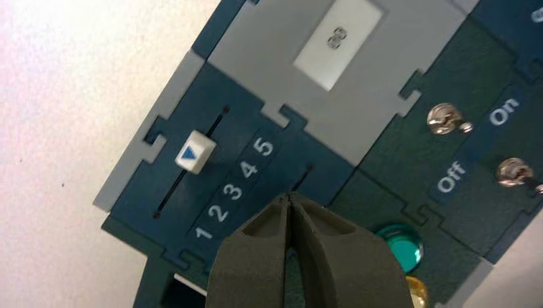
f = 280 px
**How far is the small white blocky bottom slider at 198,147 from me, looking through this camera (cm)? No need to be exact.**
13

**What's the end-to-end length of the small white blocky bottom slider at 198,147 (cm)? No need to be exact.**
2

